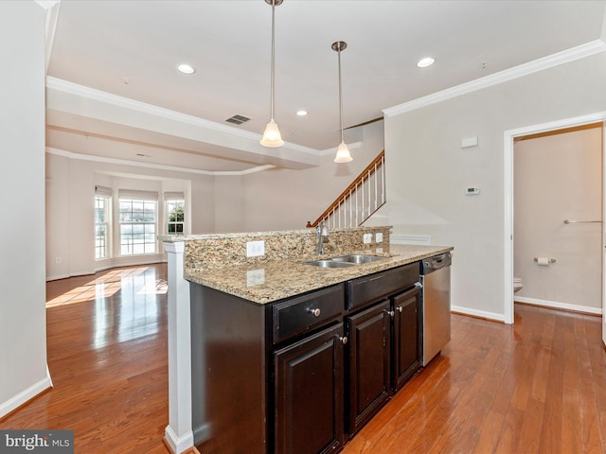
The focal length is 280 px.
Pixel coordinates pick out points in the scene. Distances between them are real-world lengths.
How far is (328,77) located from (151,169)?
6111 millimetres

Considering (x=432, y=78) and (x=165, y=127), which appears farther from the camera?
(x=165, y=127)

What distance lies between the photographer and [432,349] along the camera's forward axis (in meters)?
2.28

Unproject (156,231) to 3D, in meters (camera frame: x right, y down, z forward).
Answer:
(-4.24, 0.12, 8.24)

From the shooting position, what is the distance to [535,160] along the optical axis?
3818mm

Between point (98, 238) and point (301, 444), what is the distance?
7.69 metres

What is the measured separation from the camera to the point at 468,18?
91.4 inches

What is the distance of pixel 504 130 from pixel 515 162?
1063mm

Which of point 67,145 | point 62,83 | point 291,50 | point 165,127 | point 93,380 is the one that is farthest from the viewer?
point 67,145

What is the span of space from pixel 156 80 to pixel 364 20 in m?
2.38

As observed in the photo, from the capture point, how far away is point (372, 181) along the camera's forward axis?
199 inches

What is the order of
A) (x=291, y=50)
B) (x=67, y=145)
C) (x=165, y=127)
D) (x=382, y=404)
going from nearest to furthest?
(x=382, y=404) → (x=291, y=50) → (x=165, y=127) → (x=67, y=145)

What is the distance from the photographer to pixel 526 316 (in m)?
3.43

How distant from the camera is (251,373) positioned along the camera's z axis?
3.72 feet

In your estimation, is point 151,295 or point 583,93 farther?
point 151,295

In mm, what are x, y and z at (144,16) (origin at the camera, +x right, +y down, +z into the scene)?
(-1272, -1689, 2281)

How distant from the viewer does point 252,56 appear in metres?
2.85

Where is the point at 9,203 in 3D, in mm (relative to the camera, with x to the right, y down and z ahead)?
(-1890, -150, 1835)

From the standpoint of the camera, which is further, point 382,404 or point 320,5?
point 320,5

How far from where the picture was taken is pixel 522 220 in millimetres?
3941

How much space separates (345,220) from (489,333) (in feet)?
10.1

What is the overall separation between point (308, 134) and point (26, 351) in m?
4.80

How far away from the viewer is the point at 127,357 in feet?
8.29
